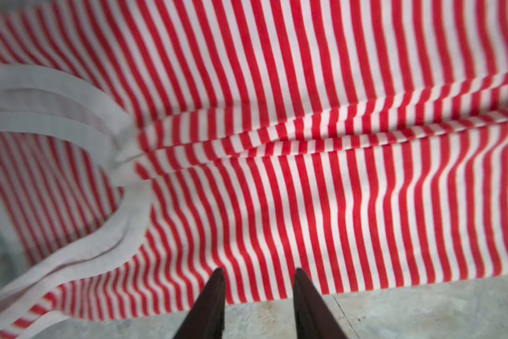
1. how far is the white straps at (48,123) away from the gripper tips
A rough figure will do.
7in.
